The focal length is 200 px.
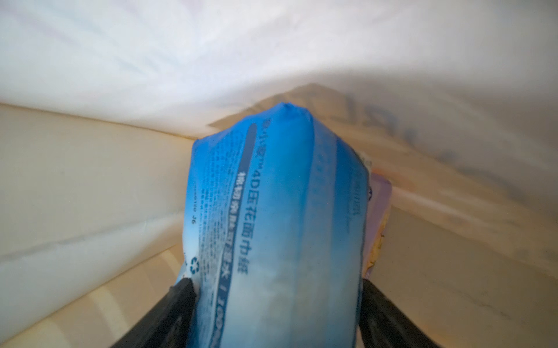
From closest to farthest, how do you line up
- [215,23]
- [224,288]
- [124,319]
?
[215,23], [224,288], [124,319]

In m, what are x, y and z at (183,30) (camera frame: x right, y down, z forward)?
(-0.020, -0.031, 0.045)

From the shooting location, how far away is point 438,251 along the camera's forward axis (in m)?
0.154

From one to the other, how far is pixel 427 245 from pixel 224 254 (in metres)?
0.169

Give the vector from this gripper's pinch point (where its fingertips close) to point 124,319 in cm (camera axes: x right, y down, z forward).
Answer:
(-9.3, 3.4, 2.7)

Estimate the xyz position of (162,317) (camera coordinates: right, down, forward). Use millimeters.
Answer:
(-39, 46, 69)

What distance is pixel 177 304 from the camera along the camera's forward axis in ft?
0.249

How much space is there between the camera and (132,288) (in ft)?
0.444

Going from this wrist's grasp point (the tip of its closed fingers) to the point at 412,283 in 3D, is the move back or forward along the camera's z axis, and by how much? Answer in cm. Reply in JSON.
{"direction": "forward", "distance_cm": 6.7}

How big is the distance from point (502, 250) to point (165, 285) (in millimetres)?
239

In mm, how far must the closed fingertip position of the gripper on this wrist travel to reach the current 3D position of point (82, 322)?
111

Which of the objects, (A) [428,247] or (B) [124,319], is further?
(A) [428,247]

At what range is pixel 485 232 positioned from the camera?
121mm

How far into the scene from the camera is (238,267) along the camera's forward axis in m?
0.065

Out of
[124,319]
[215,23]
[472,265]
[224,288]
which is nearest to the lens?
[215,23]

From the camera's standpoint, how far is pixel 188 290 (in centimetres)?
8.0

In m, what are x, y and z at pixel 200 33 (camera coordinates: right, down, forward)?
(-0.016, -0.030, 0.045)

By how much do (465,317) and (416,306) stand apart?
29 mm

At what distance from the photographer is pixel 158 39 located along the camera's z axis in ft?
0.154

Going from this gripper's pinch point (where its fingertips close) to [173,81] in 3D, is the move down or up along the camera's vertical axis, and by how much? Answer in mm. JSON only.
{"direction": "up", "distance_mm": 79}

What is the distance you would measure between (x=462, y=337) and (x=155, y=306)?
208 mm

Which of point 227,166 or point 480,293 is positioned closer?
point 227,166

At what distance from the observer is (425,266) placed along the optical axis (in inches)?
6.22

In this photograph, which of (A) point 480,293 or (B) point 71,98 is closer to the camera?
(B) point 71,98

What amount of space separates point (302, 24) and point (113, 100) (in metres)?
0.071

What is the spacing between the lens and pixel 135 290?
13.5cm

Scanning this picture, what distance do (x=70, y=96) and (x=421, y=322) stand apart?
0.251 m
